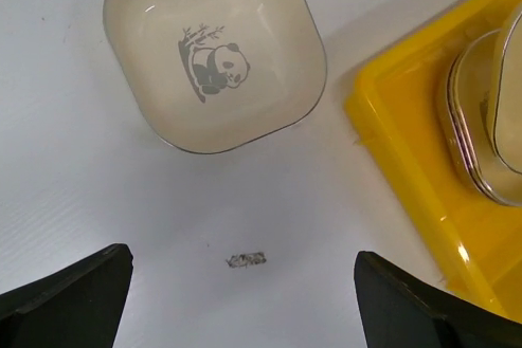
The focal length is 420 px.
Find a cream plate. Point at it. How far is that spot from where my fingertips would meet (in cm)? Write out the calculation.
Where the fingertips would meet: at (240, 256), depth ~ 14.9 cm
Cream plate: at (213, 36), depth ~ 32.1 cm
Forward = object depth - fingertip depth = 32.1 - 14.9 = 17.2 cm
Right of the fingertips ~ -2.8 cm
Down from the fingertips ~ -15.1 cm
Straight-line distance = sqrt(forward**2 + right**2 + down**2) = sqrt(17.2**2 + (-2.8)**2 + (-15.1)**2) = 23.1 cm
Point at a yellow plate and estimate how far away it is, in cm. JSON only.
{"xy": [519, 263], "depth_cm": 38.8}
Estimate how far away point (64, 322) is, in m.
0.101
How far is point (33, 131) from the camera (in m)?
0.291
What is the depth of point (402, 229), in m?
0.364
